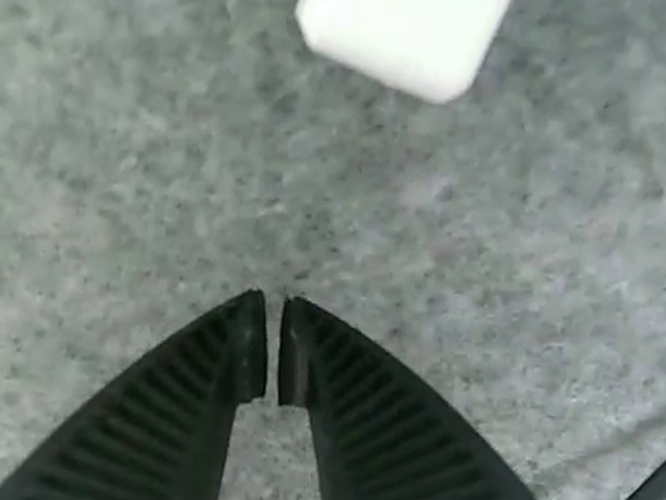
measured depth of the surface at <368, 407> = 100 mm
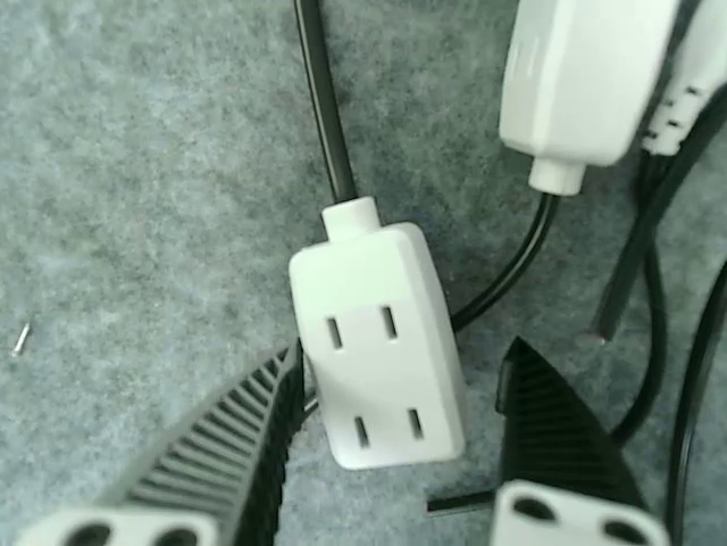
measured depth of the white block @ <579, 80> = 83 mm
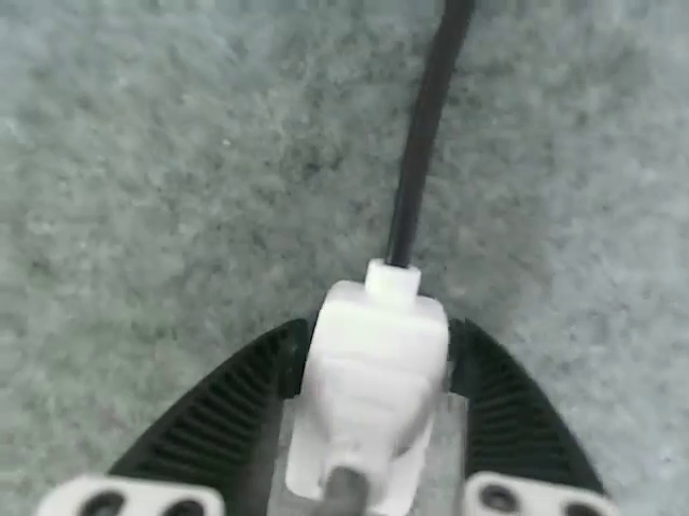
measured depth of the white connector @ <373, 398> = 105 mm
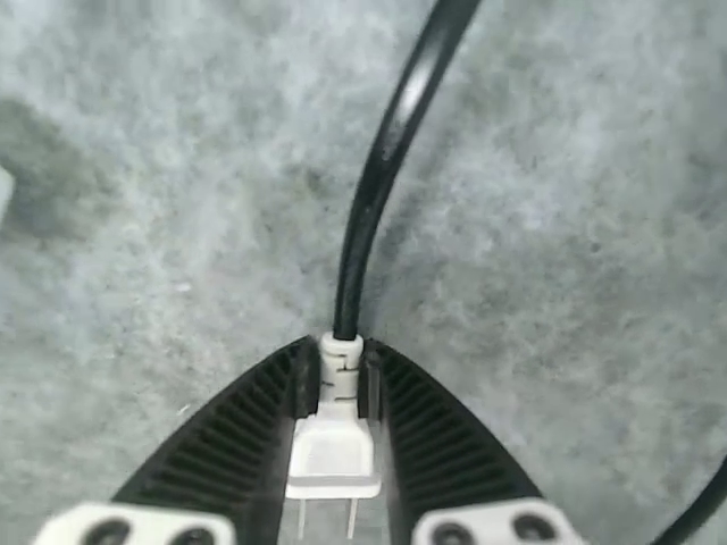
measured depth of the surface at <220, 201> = 113 mm
